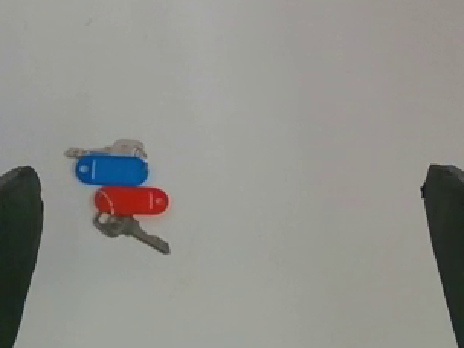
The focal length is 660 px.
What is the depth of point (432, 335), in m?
0.419
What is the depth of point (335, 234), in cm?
45.0
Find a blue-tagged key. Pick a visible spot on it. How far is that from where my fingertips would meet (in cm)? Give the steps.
Where the fingertips would meet: pixel (232, 181), depth ≈ 14.9 cm
Blue-tagged key: pixel (99, 168), depth ≈ 44.0 cm
Forward = object depth - fingertip depth = 44.0 - 14.9 = 29.1 cm
Right of the fingertips ≈ -9.3 cm
Down from the fingertips ≈ 2.5 cm
Straight-line distance = √(forward² + right² + down²) = √(29.1² + (-9.3)² + 2.5²) = 30.7 cm
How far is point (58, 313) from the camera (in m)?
0.384
